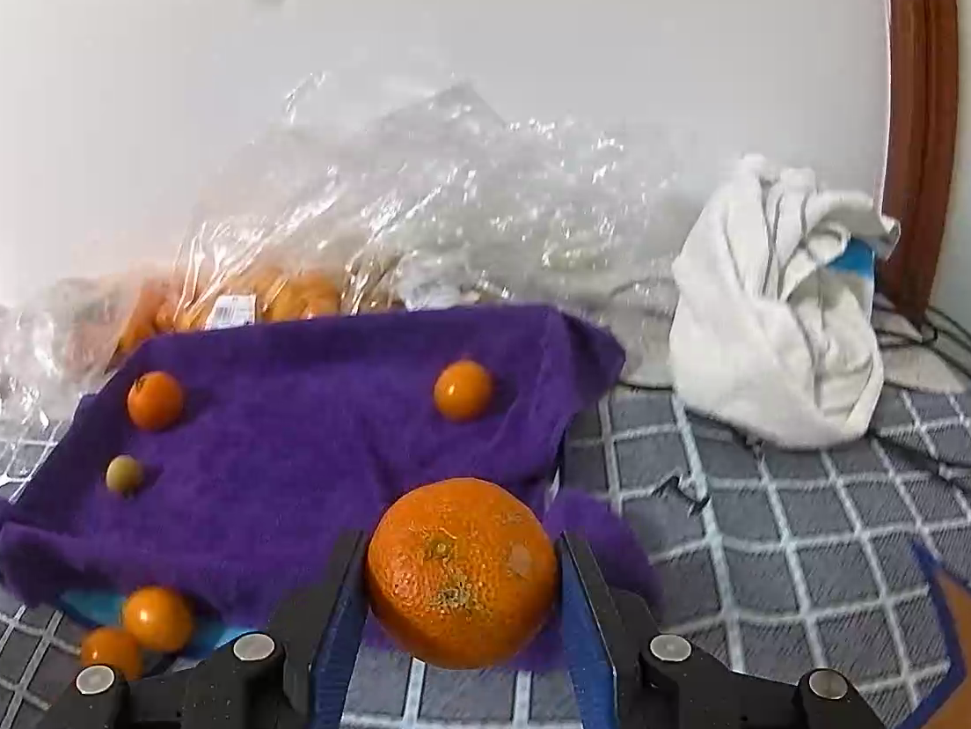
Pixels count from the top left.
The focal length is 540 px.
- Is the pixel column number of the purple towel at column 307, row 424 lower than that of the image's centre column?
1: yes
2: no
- 1: yes
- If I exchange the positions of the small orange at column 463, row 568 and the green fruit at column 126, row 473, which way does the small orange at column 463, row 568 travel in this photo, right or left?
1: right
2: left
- 2: left
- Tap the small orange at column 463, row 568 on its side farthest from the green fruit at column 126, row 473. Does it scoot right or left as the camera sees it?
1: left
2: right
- 1: left
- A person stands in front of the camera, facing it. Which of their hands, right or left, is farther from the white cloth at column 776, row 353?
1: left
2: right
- 2: right
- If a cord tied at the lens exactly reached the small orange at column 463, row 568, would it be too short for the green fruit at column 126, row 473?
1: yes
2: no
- 1: yes
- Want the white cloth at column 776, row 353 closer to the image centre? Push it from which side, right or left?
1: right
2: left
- 1: right
